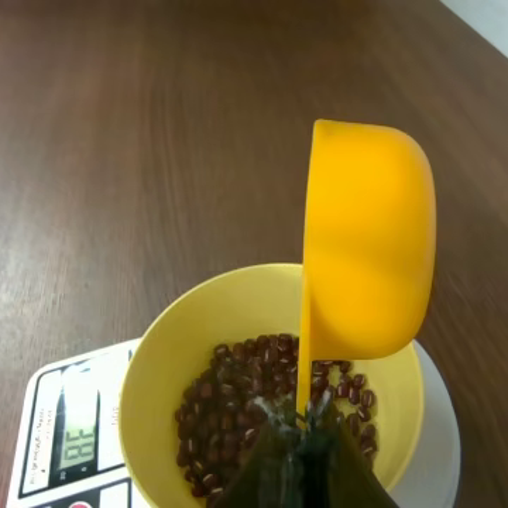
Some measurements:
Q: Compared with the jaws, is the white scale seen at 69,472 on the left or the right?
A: left
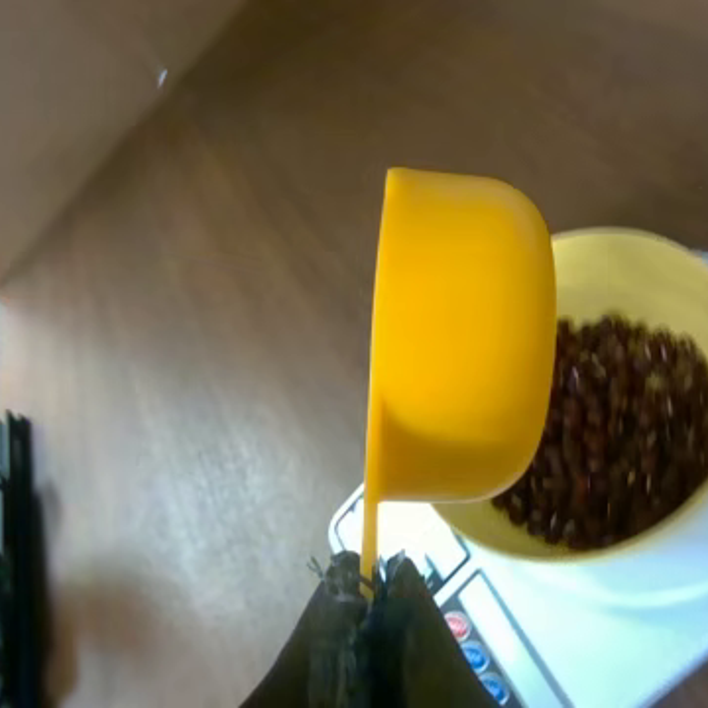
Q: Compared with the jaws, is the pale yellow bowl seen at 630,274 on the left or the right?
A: right
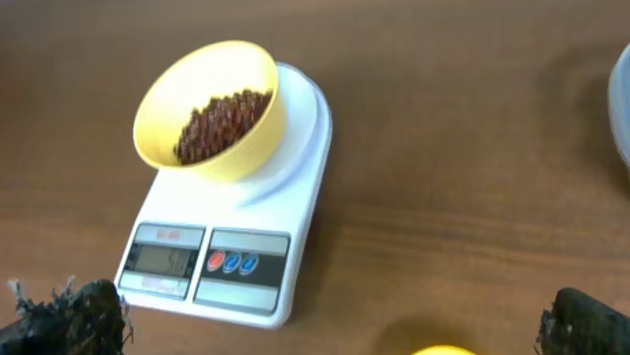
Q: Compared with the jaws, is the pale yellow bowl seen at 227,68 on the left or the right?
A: left
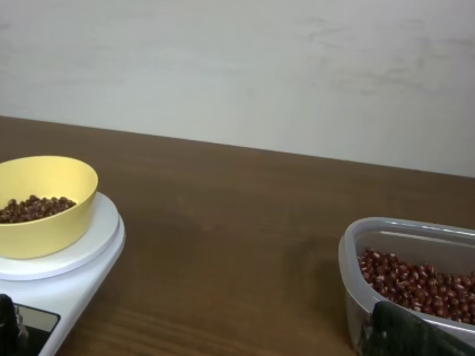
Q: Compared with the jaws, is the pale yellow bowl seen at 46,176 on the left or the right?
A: left
